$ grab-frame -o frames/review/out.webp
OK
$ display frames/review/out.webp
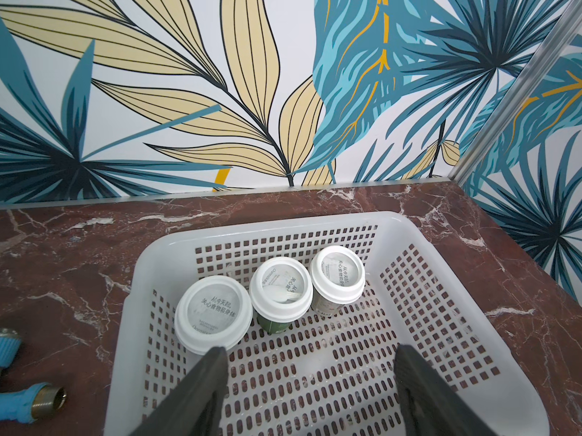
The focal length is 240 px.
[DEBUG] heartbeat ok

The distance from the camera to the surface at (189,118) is 39.8 cm.
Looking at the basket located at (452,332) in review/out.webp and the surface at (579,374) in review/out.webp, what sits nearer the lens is the basket located at (452,332) in review/out.webp.
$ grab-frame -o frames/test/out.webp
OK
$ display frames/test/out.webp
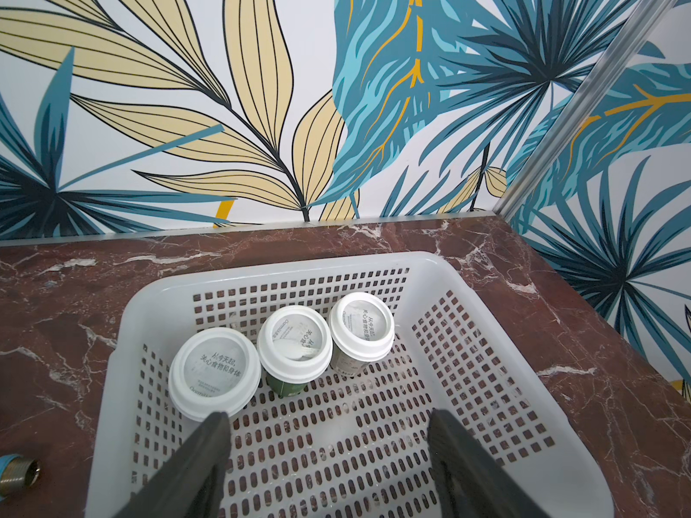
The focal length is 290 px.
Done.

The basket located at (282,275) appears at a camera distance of 29.4 cm.
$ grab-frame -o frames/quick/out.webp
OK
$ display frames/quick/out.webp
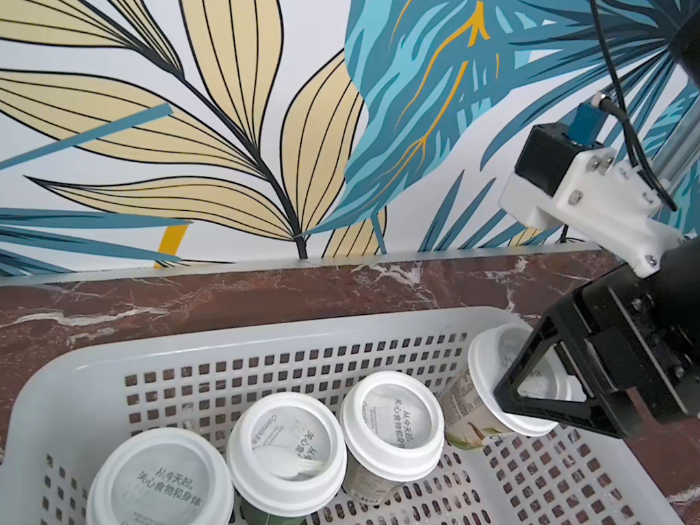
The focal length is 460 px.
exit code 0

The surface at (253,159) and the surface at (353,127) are 10.5 cm apart.
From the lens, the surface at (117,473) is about 22.7 cm away.
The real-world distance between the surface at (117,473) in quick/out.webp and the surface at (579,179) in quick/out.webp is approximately 27.9 cm.
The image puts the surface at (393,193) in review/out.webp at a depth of 57.8 cm.
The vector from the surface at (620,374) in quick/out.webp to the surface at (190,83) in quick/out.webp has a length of 36.7 cm.
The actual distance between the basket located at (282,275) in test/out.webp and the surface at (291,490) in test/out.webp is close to 18.4 cm.
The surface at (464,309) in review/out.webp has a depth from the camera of 27.4 cm.
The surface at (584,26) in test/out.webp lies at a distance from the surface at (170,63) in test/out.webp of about 65.0 cm.
